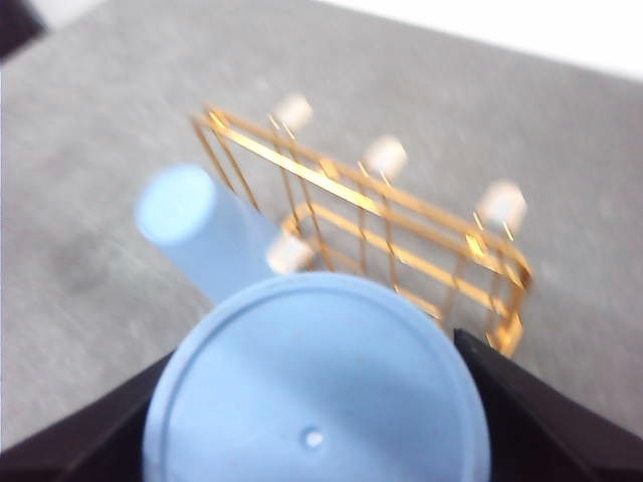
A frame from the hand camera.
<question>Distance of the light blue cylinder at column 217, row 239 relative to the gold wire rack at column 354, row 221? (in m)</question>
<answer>0.177 metres</answer>
